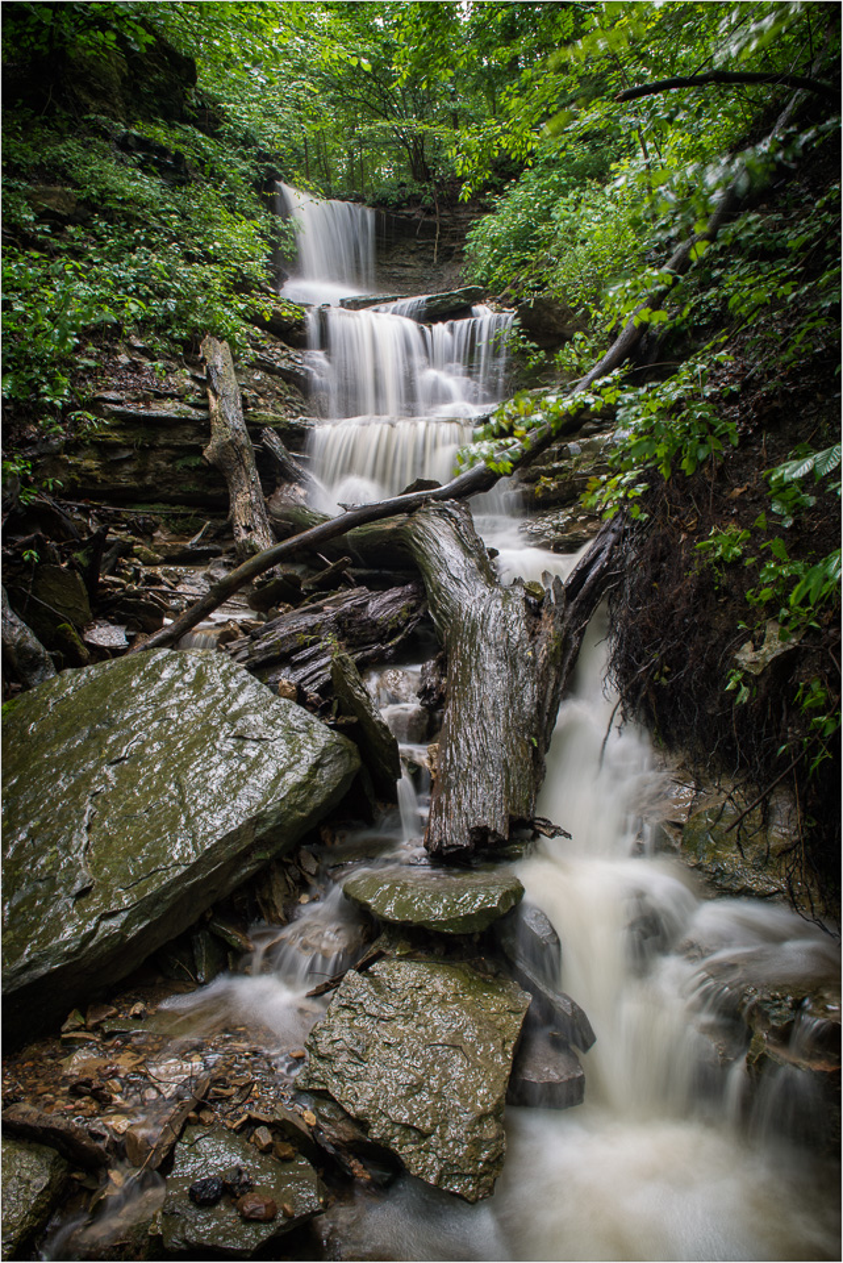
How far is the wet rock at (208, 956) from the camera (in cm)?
286.9
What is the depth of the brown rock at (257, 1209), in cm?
170.7
